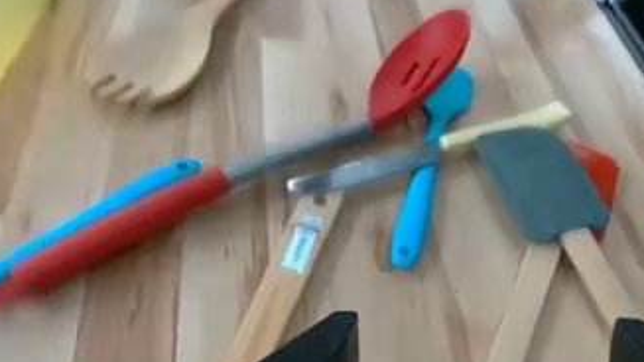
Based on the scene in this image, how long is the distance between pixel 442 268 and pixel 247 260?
0.351 feet

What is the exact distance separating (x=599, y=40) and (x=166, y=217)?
0.415m

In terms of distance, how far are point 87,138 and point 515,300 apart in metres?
0.268

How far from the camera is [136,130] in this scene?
41.7cm

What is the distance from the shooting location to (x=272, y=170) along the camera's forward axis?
0.396 metres

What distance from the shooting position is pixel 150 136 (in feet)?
1.360

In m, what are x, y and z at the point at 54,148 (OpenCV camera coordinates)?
(-0.152, -0.017, 0.401)

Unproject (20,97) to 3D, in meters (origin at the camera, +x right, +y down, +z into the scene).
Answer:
(-0.181, -0.049, 0.431)

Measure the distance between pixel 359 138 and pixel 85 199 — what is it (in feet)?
0.537

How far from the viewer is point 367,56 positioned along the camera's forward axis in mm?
499

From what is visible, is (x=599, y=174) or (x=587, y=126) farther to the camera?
(x=587, y=126)

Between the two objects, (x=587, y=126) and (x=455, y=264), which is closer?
(x=455, y=264)

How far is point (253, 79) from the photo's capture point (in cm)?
46.4

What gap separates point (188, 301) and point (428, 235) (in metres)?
0.139

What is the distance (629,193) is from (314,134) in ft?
0.709

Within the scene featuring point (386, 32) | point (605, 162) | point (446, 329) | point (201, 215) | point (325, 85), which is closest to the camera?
point (446, 329)

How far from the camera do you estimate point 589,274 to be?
0.341m

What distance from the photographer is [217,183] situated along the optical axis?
36.7cm

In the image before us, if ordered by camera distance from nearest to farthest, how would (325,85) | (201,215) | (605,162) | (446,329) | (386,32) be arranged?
1. (446,329)
2. (201,215)
3. (605,162)
4. (325,85)
5. (386,32)

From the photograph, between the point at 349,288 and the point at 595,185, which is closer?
the point at 349,288

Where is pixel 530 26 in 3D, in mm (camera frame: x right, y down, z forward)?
(186, -137, 558)

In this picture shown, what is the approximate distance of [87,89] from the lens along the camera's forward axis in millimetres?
442

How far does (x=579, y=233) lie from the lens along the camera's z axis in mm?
358
